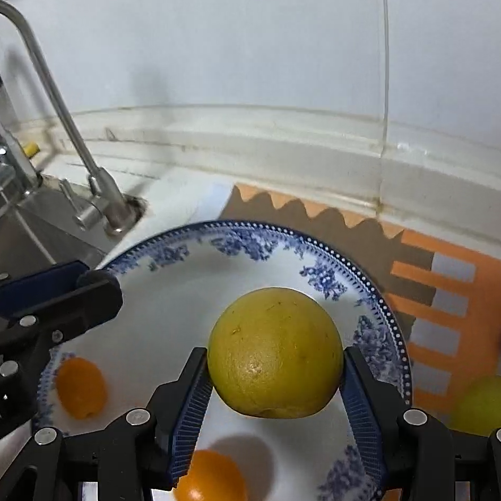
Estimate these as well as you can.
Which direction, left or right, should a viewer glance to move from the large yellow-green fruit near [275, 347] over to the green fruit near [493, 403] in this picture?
right
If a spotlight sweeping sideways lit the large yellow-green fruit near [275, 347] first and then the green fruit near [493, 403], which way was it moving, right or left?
right
